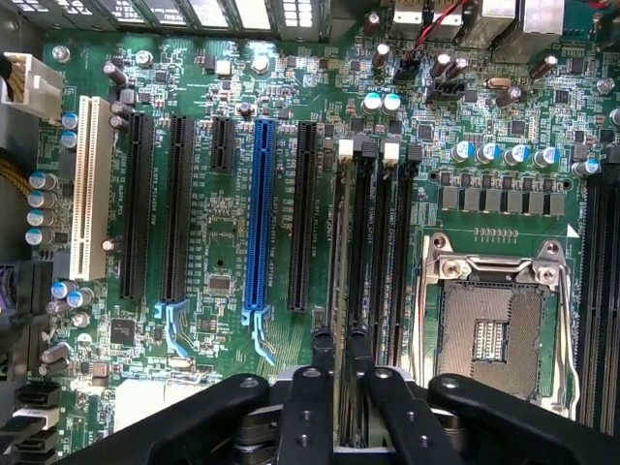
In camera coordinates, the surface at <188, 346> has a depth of 18.9 centimeters.
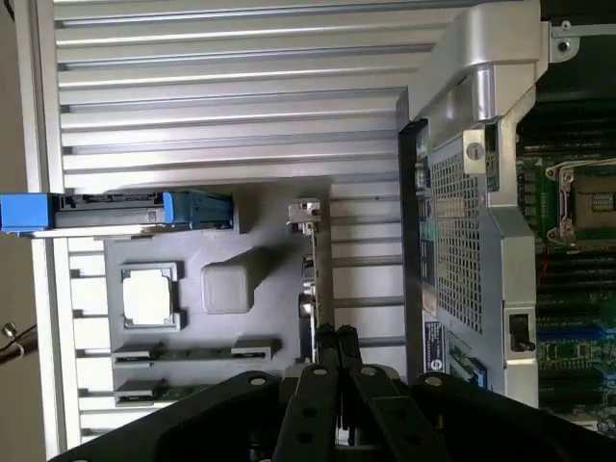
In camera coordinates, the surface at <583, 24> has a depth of 18.9 centimeters.
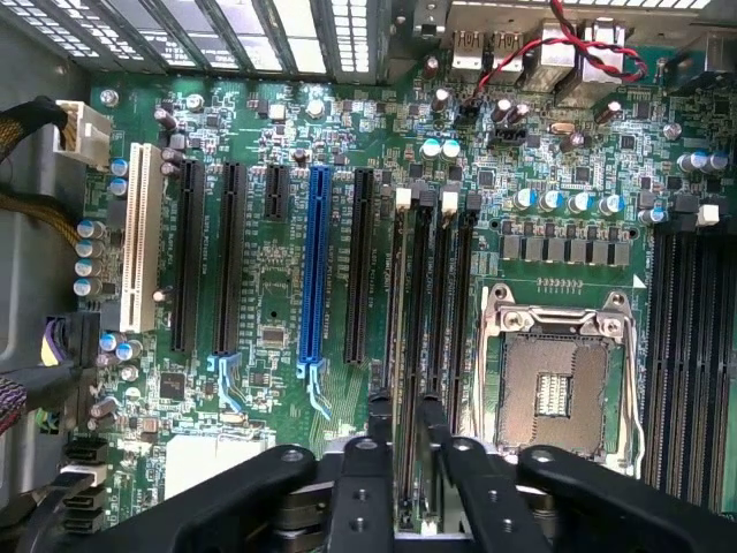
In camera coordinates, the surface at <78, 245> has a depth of 20.8 centimeters.
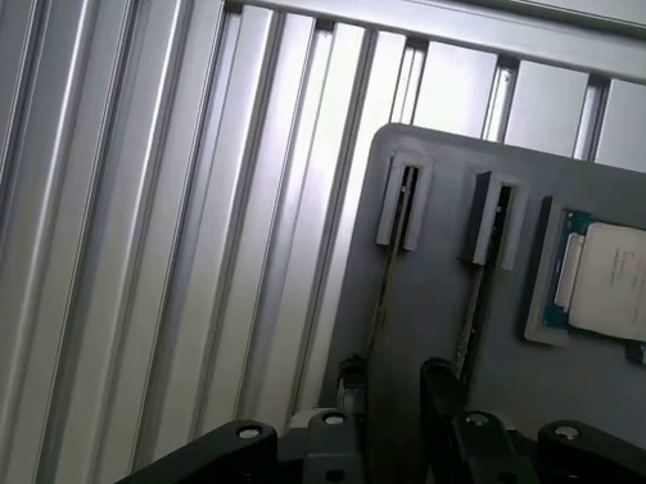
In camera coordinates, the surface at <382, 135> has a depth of 20.7 centimeters.
